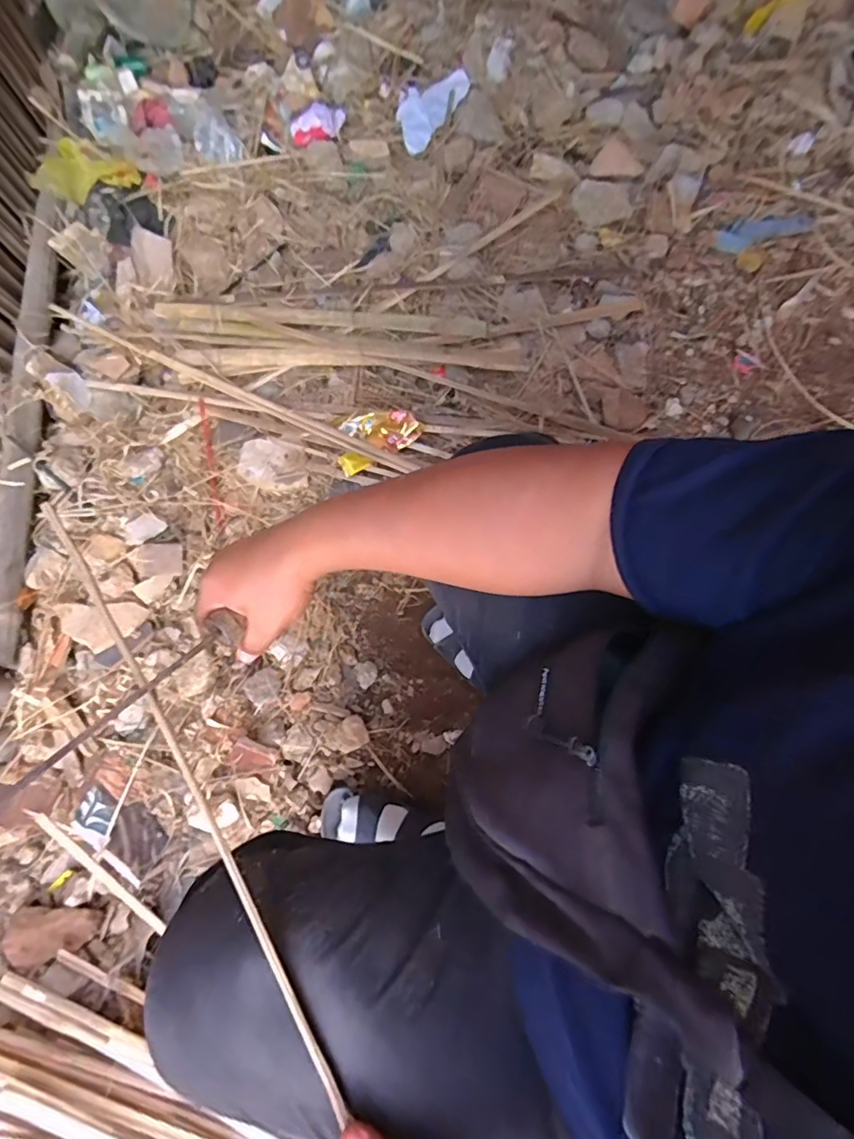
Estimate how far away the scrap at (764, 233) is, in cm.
95.0
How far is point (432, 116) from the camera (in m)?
1.007
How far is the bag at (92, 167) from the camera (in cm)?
98.8
